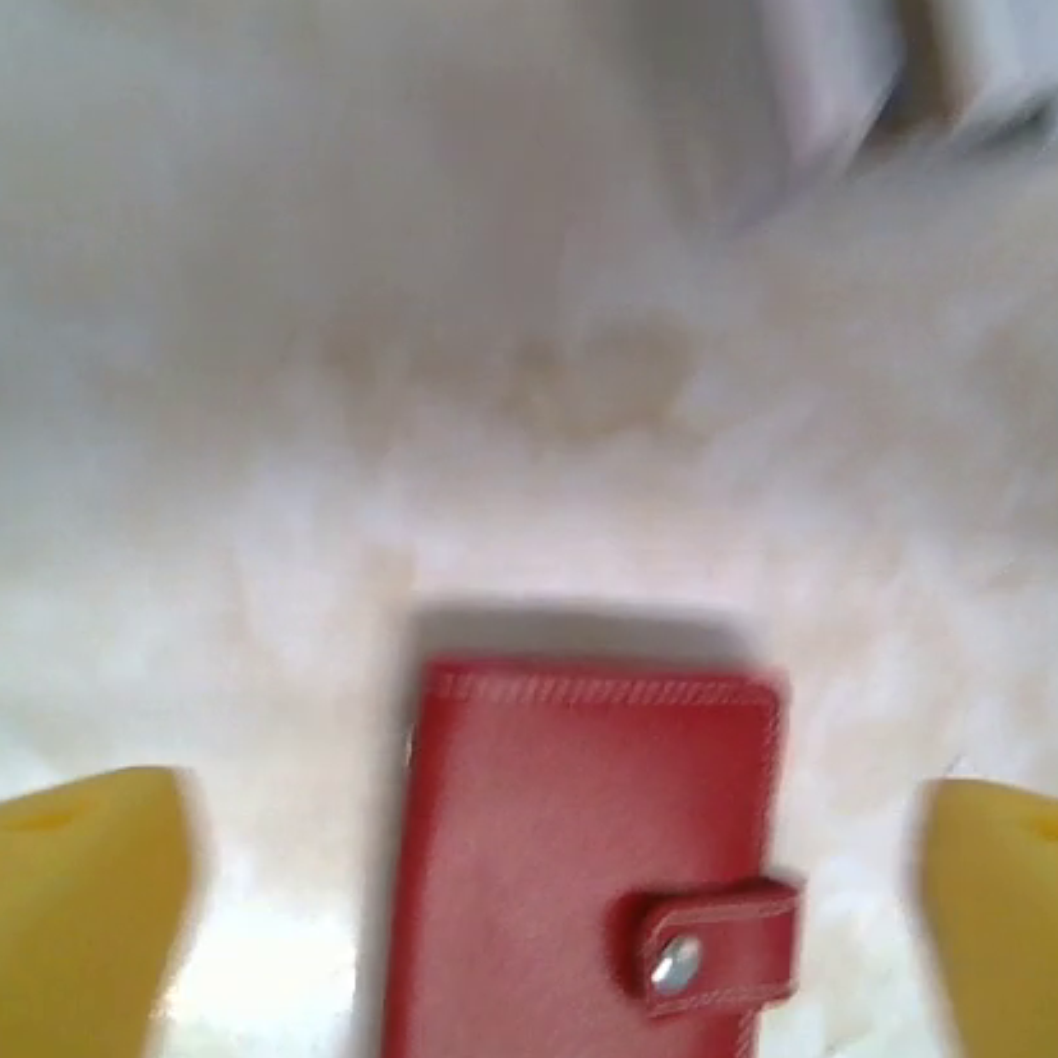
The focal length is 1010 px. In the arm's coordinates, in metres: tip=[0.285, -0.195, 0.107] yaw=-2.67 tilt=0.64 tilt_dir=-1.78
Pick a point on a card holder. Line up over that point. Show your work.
Card holder: pixel (591, 859)
Where the gripper would land: (328, 661)
Offset right in the picture ≈ 0.044 m
Offset up in the picture ≈ -0.036 m
Picture right, in the arm's axes = (cos(yaw), sin(yaw)) = (cos(-2.67), sin(-2.67)) = (-0.891, -0.454)
Picture up, in the arm's axes = (-sin(yaw), cos(yaw)) = (0.454, -0.891)
Move = offset right × picture right + offset up × picture up = 0.044 × (-0.891, -0.454) + (-0.036) × (0.454, -0.891) = (-0.056, 0.012) m
Goal = tip + move = (0.285, -0.195) + (-0.056, 0.012) = (0.229, -0.183) m
Distance to move = √((-0.056)² + 0.012²) = 0.057 m
Lined up before the move (within 0.02 m)? 0.057 ≥ 0.02, so no
